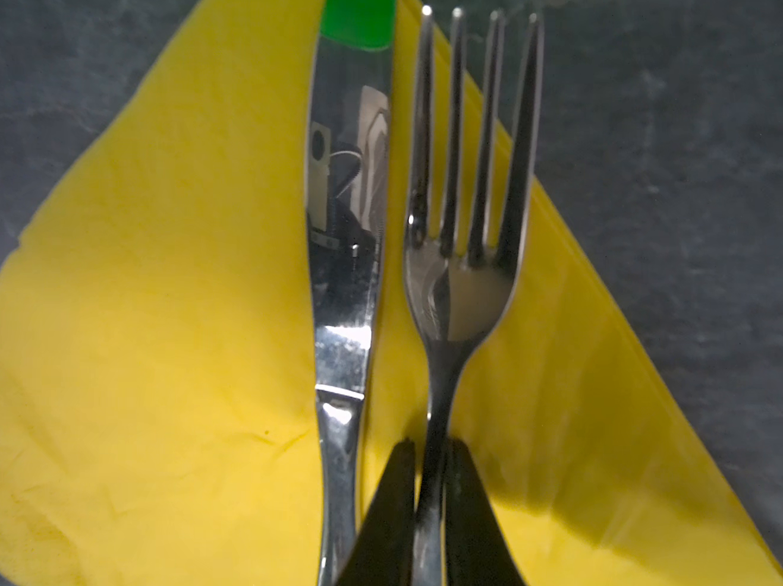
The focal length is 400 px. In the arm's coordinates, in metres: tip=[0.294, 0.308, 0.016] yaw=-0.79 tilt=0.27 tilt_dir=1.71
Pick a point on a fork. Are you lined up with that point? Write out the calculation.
Fork: at (459, 290)
Where the gripper would land: (425, 465)
Offset right in the image ≈ 0.008 m
Offset up in the image ≈ 0.044 m
Image right, in the arm's axes = (cos(yaw), sin(yaw)) = (cos(-0.79), sin(-0.79)) = (0.704, -0.710)
Image up, in the arm's axes = (-sin(yaw), cos(yaw)) = (0.710, 0.704)
Move = offset right * image right + offset up * image up = 0.008 * (0.704, -0.710) + 0.044 * (0.710, 0.704) = (0.037, 0.025) m
Goal = tip + move = (0.294, 0.308) + (0.037, 0.025) = (0.331, 0.333) m
Distance to move = sqrt(0.037^2 + 0.025^2) = 0.045 m
Lined up (within 0.02 m)? 0.045 >= 0.02, so no
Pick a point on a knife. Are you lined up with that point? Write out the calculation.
Knife: at (348, 117)
Where the gripper would land: (425, 465)
Offset right in the image ≈ -0.013 m
Offset up in the image ≈ 0.073 m
Image right, in the arm's axes = (cos(yaw), sin(yaw)) = (cos(-0.79), sin(-0.79)) = (0.704, -0.710)
Image up, in the arm's axes = (-sin(yaw), cos(yaw)) = (0.710, 0.704)
Move = offset right * image right + offset up * image up = -0.013 * (0.704, -0.710) + 0.073 * (0.710, 0.704) = (0.043, 0.061) m
Goal = tip + move = (0.294, 0.308) + (0.043, 0.061) = (0.337, 0.369) m
Distance to move = sqrt(0.043^2 + 0.061^2) = 0.075 m
Lined up (within 0.02 m)? 0.075 >= 0.02, so no
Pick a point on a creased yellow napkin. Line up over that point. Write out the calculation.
Creased yellow napkin: at (103, 424)
Where the gripper would land: (425, 465)
Offset right in the image ≈ -0.093 m
Offset up in the image ≈ -0.005 m (as if seen from straight overhead; perspective puts the point's pixel above the landing spot)
Image right, in the arm's axes = (cos(yaw), sin(yaw)) = (cos(-0.79), sin(-0.79)) = (0.704, -0.710)
Image up, in the arm's axes = (-sin(yaw), cos(yaw)) = (0.710, 0.704)
Move = offset right * image right + offset up * image up = -0.093 * (0.704, -0.710) + (-0.005) * (0.710, 0.704) = (-0.069, 0.063) m
Goal = tip + move = (0.294, 0.308) + (-0.069, 0.063) = (0.225, 0.371) m
Distance to move = sqrt((-0.069)^2 + 0.063^2) = 0.093 m
Lined up to begin with (within 0.02 m)? 0.093 >= 0.02, so no
